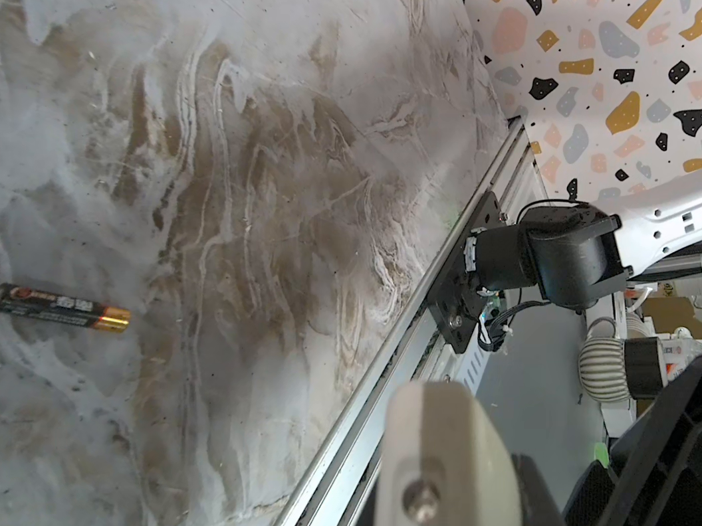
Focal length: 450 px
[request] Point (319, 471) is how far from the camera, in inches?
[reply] 11.7 inches.
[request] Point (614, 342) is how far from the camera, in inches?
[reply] 26.7 inches.
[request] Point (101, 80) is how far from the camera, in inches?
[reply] 9.2 inches.
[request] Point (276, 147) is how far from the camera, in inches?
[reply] 12.0 inches.
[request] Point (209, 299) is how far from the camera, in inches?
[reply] 10.2 inches.
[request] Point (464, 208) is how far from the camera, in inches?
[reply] 19.0 inches.
